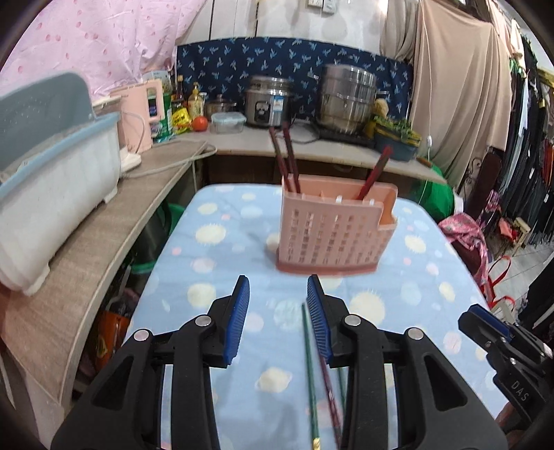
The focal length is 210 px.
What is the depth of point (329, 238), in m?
0.299
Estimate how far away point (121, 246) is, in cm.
26.9
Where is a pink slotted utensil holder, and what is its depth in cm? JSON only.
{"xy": [334, 228], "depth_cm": 28.9}
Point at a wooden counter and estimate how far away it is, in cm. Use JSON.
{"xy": [114, 221], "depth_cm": 31.2}
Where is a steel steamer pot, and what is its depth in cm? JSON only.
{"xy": [348, 95], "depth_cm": 76.0}
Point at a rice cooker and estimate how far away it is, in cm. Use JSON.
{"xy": [268, 102], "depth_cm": 85.3}
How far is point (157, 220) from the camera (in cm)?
60.1
